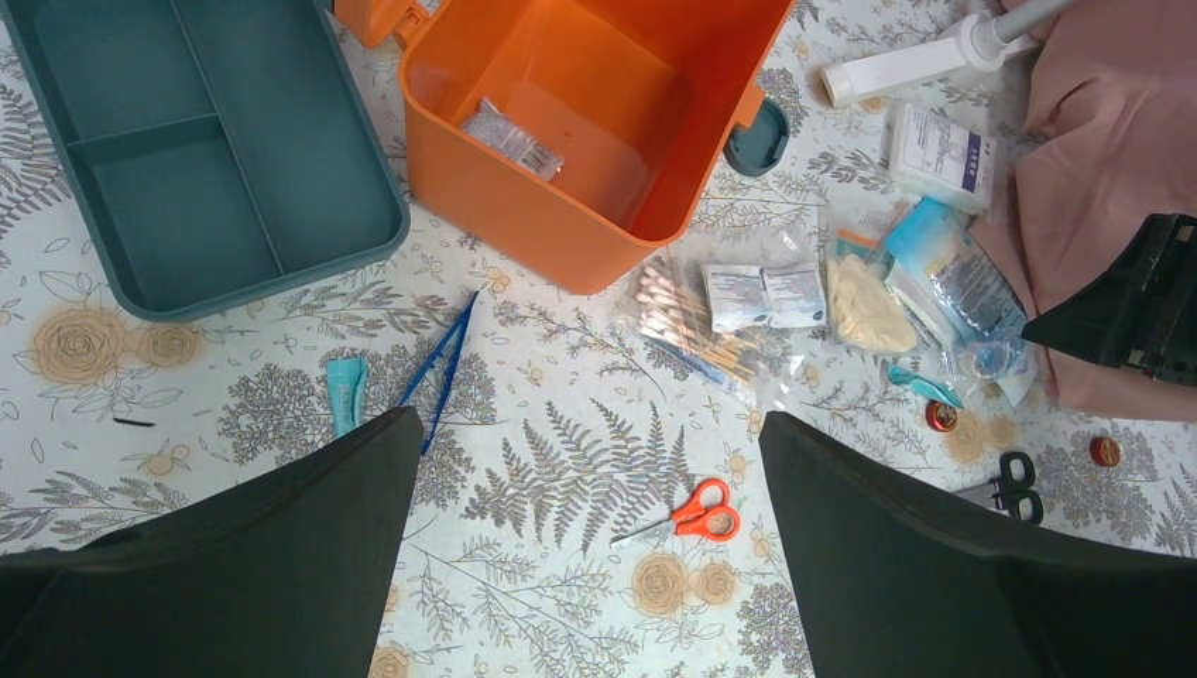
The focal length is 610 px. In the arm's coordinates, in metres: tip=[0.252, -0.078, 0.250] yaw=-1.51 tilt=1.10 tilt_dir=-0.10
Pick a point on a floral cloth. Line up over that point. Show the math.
Floral cloth: at (583, 437)
Spot straight below the gripper: (478, 451)
Offset right in the image ≈ 0.068 m
Offset up in the image ≈ 0.011 m
Image right, in the arm's axes = (cos(yaw), sin(yaw)) = (cos(-1.51), sin(-1.51)) = (0.061, -0.998)
Image up, in the arm's axes = (-sin(yaw), cos(yaw)) = (0.998, 0.061)
Move = offset right × image right + offset up × image up = 0.068 × (0.061, -0.998) + 0.011 × (0.998, 0.061) = (0.015, -0.067) m
Target = tip + move = (0.252, -0.078) + (0.015, -0.067) = (0.267, -0.145) m
Length of the move = √(0.015² + (-0.067)²) = 0.069 m
Already lined up (within 0.02 m)? 0.069 ≥ 0.02, so no
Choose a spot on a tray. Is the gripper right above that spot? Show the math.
Tray: at (230, 175)
Spot straight below the gripper: (478, 451)
Offset right in the image ≈ -0.156 m
Offset up in the image ≈ 0.160 m
Image right, in the arm's axes = (cos(yaw), sin(yaw)) = (cos(-1.51), sin(-1.51)) = (0.061, -0.998)
Image up, in the arm's axes = (-sin(yaw), cos(yaw)) = (0.998, 0.061)
Move = offset right × image right + offset up × image up = -0.156 × (0.061, -0.998) + 0.160 × (0.998, 0.061) = (0.150, 0.165) m
Target = tip + move = (0.252, -0.078) + (0.150, 0.165) = (0.402, 0.087) m
Length of the move = √(0.150² + 0.165²) = 0.223 m
Lined up (within 0.02 m)? 0.223 ≥ 0.02, so no
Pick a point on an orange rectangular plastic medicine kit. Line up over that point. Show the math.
Orange rectangular plastic medicine kit: at (621, 76)
Spot straight below the gripper: (478, 451)
Offset right in the image ≈ 0.091 m
Offset up in the image ≈ 0.279 m
Image right, in the arm's axes = (cos(yaw), sin(yaw)) = (cos(-1.51), sin(-1.51)) = (0.061, -0.998)
Image up, in the arm's axes = (-sin(yaw), cos(yaw)) = (0.998, 0.061)
Move = offset right × image right + offset up × image up = 0.091 × (0.061, -0.998) + 0.279 × (0.998, 0.061) = (0.284, -0.074) m
Target = tip + move = (0.252, -0.078) + (0.284, -0.074) = (0.536, -0.152) m
Length of the move = √(0.284² + (-0.074)²) = 0.293 m
Already lined up (within 0.02 m)? 0.293 ≥ 0.02, so no
